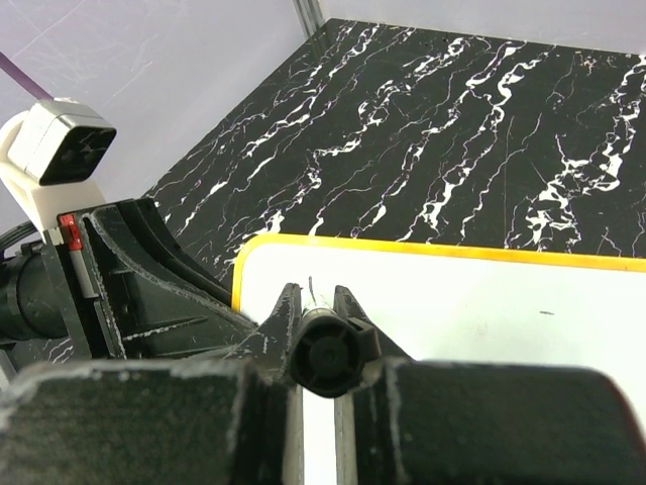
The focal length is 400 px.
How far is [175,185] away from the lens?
58.2 cm

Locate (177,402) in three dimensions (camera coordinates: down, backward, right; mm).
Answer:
(16, -41, -16)

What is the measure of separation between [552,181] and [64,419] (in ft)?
1.493

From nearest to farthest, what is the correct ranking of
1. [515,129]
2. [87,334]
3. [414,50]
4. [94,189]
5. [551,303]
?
[551,303]
[87,334]
[94,189]
[515,129]
[414,50]

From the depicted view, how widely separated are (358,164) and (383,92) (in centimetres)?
14.1

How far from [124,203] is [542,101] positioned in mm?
468

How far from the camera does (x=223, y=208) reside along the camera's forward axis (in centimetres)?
52.3

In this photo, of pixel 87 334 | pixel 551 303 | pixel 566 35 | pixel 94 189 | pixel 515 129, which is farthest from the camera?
pixel 566 35

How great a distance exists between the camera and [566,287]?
7.12 inches

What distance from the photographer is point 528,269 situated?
0.189m

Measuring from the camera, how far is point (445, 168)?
1.490 ft

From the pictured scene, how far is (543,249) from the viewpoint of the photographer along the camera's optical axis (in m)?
0.368

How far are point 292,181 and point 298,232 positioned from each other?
0.087 metres

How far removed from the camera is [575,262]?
0.178 meters

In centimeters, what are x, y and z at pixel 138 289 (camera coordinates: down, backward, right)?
(2.5, -23.2, -11.1)

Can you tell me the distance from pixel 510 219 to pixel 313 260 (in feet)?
0.823

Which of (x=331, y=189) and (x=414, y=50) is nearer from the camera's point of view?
(x=331, y=189)

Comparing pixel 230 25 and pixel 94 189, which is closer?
pixel 94 189

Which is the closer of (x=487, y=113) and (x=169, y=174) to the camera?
(x=487, y=113)

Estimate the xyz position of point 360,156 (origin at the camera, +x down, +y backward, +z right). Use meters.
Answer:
(-0.115, -0.504, 0.043)

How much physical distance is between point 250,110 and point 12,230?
469 mm

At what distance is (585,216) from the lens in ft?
1.222

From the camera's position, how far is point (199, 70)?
614 mm
